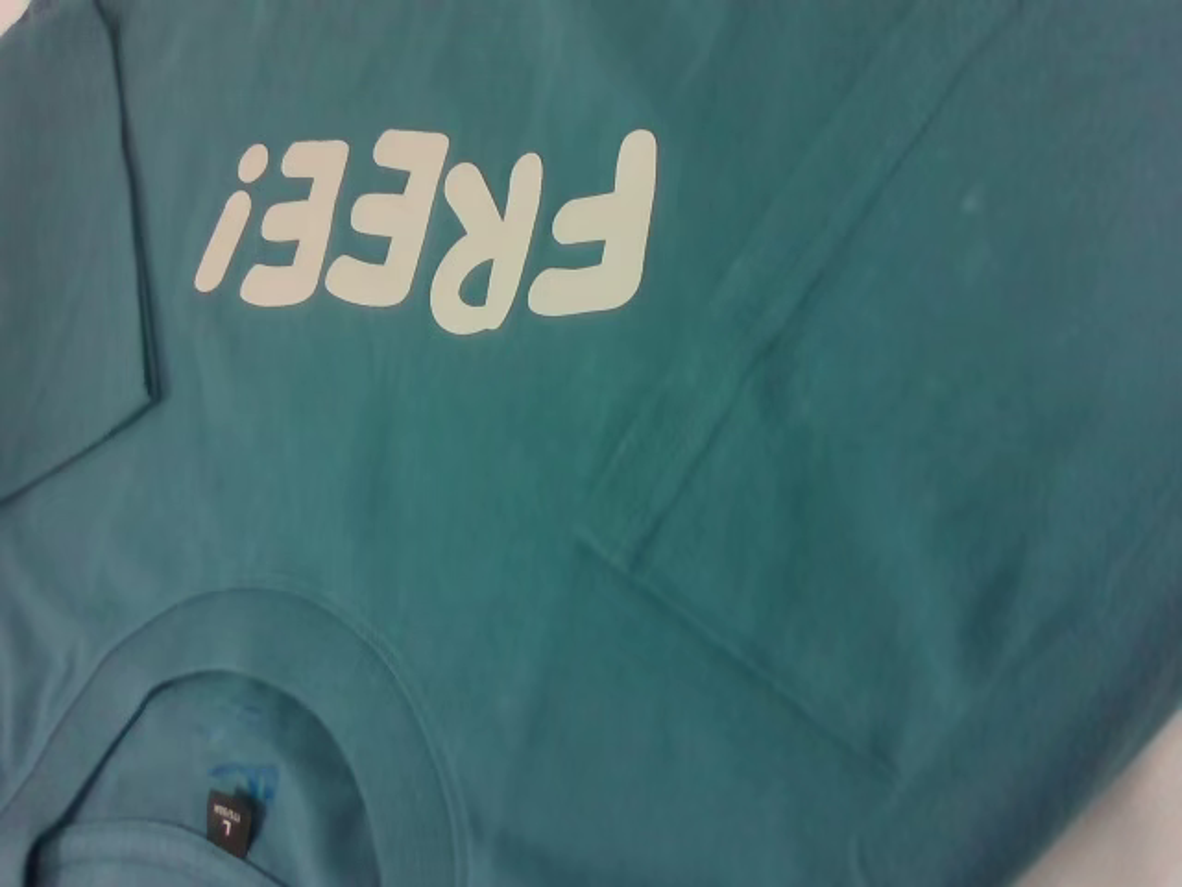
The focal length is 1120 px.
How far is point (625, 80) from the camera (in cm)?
29.8
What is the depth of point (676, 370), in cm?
26.6
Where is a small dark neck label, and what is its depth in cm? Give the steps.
Pixel: (228, 817)
Edge pixels: (225, 849), (230, 796)
Apparent span = √((230 - 225)² + (849 - 796)²) = 53 px
Physical span ≈ 1.4 cm
Depth = focal length · physical span / apparent span = 1120 · 1.4 / 53 = 29.6 cm
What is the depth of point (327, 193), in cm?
35.4
